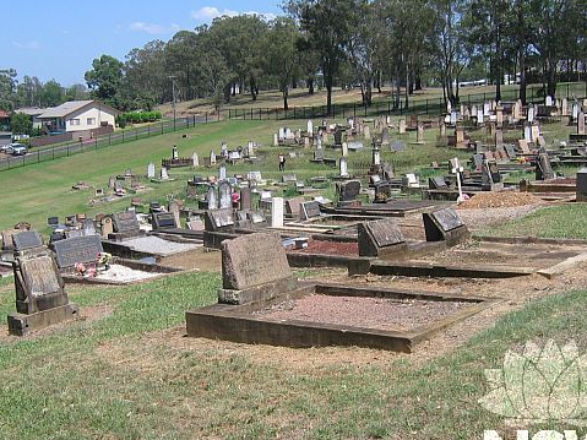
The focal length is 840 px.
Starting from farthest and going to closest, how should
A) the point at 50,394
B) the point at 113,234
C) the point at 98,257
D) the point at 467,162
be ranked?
the point at 467,162 > the point at 113,234 > the point at 98,257 > the point at 50,394

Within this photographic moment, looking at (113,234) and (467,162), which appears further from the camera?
(467,162)

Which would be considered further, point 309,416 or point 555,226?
point 555,226

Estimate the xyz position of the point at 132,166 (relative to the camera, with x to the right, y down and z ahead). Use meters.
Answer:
(-10.40, -3.49, 54.54)

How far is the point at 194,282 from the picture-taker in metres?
15.0

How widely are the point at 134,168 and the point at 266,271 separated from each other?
42758 millimetres

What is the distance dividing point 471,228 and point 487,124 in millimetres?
27638

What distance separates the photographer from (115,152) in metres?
63.4

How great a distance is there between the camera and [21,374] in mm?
9840

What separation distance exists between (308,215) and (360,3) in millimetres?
49343

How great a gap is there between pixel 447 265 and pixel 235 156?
35109mm

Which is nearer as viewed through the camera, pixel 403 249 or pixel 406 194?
pixel 403 249

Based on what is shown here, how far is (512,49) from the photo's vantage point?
58382 mm

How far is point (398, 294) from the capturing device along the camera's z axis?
11014 mm

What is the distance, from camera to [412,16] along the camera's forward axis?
6490 centimetres

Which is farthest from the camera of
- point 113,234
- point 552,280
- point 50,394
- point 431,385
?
point 113,234

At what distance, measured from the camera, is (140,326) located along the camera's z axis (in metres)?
11.5

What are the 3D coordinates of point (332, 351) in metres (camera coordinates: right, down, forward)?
(0.41, 1.38, 8.92)

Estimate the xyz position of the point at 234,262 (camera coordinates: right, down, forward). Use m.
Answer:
(-0.77, 0.56, 10.97)

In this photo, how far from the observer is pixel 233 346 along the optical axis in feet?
32.3

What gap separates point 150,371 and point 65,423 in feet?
4.41

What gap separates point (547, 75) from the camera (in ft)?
197

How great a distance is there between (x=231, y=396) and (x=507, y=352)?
2572 millimetres
